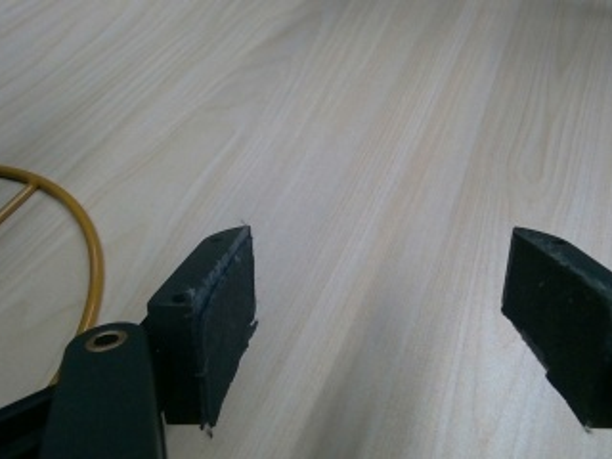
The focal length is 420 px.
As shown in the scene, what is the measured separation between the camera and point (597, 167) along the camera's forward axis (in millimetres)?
217

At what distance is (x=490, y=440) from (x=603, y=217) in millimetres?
130

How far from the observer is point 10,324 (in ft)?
0.583

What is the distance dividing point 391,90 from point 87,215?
0.587 ft

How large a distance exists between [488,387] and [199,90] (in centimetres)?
21.8

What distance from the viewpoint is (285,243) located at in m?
0.195

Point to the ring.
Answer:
(94, 241)

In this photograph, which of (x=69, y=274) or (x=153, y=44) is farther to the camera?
(x=153, y=44)

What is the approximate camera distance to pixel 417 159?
0.221m

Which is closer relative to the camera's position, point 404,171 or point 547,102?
point 404,171

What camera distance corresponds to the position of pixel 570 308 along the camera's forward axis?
0.074 meters

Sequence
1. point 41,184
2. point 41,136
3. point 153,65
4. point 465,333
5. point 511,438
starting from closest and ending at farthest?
point 511,438 → point 465,333 → point 41,184 → point 41,136 → point 153,65

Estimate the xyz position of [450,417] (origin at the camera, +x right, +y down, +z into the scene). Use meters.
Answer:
(0.055, 0.072, 0.153)

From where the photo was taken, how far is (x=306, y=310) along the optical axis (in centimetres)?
17.7

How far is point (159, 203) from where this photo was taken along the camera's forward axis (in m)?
0.209

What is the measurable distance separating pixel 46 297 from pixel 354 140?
16.2cm

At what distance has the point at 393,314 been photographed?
0.575 feet

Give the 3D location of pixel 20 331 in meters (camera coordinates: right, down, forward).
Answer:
(-0.113, 0.041, 0.176)
